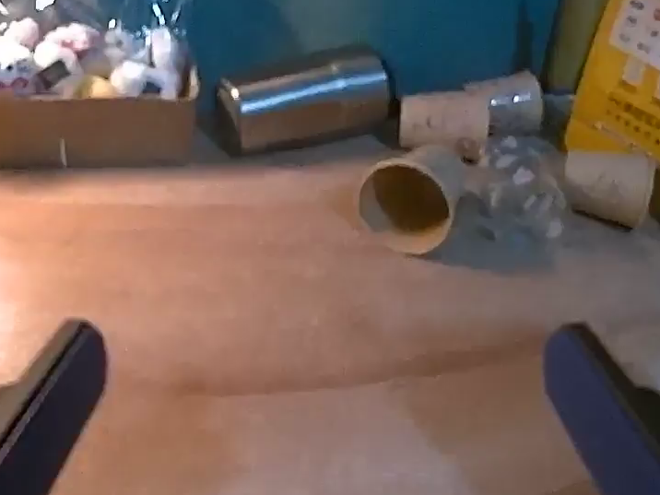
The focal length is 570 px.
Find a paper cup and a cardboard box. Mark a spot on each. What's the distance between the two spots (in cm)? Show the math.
Paper cup: pixel (407, 196), depth ≈ 44.1 cm
Cardboard box: pixel (39, 130), depth ≈ 41.3 cm
Offset in the image plane ≈ 29.8 cm
Depth offset = 44.1 - 41.3 = 2.8 cm
Total distance = √(offset in the image plane² + depth offset²) = √(29.8² + 2.8²) = 29.9 cm
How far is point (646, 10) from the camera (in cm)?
48.2
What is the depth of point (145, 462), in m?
0.238
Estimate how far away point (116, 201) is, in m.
0.414
